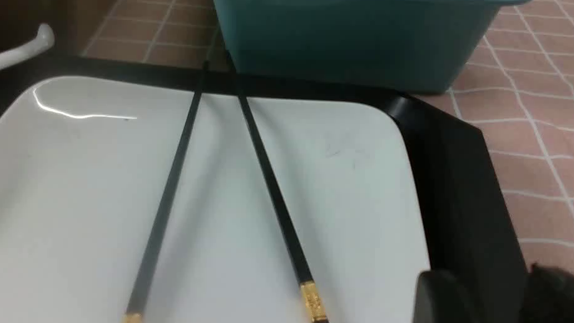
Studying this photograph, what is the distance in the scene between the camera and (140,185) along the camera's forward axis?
322 millimetres

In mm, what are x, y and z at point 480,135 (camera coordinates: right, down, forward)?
(120, -16, 348)

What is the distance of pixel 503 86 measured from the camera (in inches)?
17.80

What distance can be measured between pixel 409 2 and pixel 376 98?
0.232ft

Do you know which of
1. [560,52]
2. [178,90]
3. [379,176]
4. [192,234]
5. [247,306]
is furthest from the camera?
[560,52]

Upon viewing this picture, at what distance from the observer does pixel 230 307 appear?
26.3 centimetres

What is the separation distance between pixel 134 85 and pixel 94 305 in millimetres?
170

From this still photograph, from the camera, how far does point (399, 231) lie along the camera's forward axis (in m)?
0.305

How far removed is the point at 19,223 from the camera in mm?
294

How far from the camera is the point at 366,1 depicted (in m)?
0.365

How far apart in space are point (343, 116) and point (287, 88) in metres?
0.055

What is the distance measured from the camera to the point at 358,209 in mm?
317

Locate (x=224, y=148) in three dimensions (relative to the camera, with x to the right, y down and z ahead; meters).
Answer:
(-0.039, -0.008, 0.350)

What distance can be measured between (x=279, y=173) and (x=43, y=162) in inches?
5.42

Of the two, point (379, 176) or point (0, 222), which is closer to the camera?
point (0, 222)

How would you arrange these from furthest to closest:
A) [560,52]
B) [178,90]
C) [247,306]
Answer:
1. [560,52]
2. [178,90]
3. [247,306]

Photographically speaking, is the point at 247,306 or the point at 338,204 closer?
the point at 247,306

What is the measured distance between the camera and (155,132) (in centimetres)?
35.8

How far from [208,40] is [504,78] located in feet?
0.812

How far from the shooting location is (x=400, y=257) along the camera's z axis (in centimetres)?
29.1

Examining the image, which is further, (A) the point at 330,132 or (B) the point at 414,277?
(A) the point at 330,132

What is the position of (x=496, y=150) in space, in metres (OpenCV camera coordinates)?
(0.143, -0.008, 0.384)

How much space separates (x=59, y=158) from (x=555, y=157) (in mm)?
320
